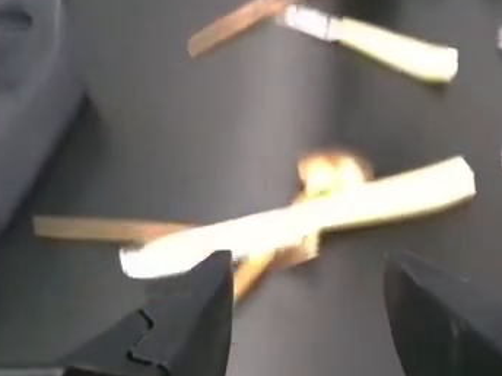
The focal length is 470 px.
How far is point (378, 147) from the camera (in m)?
0.336
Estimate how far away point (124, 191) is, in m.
0.326
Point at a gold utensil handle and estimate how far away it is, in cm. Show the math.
Location: (425, 60)
Endpoints: (337, 35), (456, 69)
Size in pixels = sqrt((456 - 337)^2 + (69 - 35)^2) = 124 px
Actual size: about 11.1 cm
Depth = focal length * actual size / size in pixels = 470 * 11.1 / 124 = 42.1 cm
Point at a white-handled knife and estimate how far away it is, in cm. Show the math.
Location: (409, 194)
Endpoints: (124, 271), (474, 176)
Size in pixels = sqrt((474 - 124)^2 + (271 - 176)^2) = 363 px
Actual size: about 22.1 cm
Depth = focal length * actual size / size in pixels = 470 * 22.1 / 363 = 28.6 cm
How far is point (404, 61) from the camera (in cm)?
39.3
